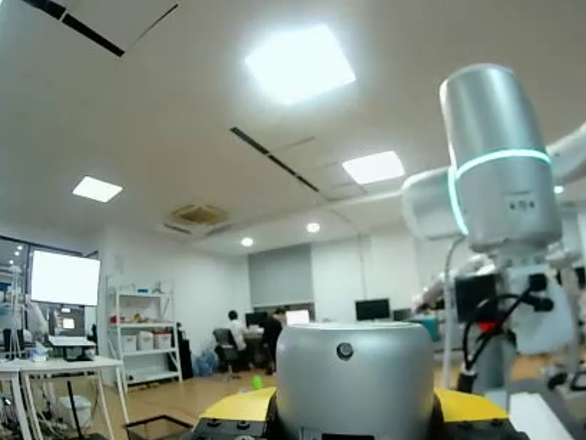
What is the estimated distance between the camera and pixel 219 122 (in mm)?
2588

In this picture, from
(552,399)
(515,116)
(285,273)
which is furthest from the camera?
(285,273)

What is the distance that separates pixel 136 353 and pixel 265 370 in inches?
91.52

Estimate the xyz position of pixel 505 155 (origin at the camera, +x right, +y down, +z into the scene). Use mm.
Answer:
(172, -61, 205)

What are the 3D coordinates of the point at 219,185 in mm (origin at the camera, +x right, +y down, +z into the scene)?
(-918, -437, 3709)

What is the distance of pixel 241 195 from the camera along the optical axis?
4.050 metres

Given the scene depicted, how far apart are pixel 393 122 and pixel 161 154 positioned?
7.603ft

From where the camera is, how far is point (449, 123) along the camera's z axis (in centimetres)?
26.5

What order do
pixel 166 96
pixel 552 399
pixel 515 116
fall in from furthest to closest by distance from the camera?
1. pixel 166 96
2. pixel 552 399
3. pixel 515 116

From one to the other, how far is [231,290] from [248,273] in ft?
1.639

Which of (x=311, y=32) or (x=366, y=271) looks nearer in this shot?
(x=311, y=32)

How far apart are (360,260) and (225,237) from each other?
7.866 feet

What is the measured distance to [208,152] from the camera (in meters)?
3.016

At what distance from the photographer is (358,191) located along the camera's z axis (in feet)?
13.323

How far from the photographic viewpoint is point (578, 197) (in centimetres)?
325.0

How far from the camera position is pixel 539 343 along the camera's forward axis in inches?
6.39

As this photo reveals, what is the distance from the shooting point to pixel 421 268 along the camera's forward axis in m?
4.541

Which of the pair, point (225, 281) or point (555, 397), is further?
point (225, 281)

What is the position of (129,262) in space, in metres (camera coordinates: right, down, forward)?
(-2.795, 0.604, 4.572)

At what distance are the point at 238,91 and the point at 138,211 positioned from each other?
286.3 centimetres

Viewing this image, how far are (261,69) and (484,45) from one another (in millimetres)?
1561

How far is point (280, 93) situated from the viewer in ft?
7.005

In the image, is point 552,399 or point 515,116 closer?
point 515,116
